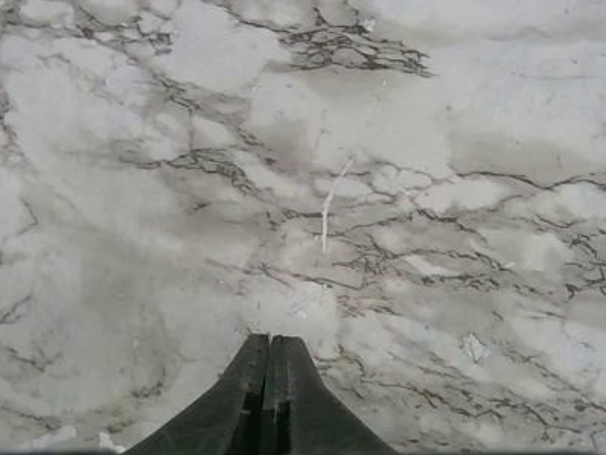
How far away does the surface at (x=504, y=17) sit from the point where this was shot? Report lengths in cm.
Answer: 26.0
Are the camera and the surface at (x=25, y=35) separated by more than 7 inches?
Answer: yes
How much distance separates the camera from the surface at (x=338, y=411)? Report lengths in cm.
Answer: 9.3
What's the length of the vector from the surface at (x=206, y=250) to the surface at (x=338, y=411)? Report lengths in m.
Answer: 0.177
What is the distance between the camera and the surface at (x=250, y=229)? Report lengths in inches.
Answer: 10.3
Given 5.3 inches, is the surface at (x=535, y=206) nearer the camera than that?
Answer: no
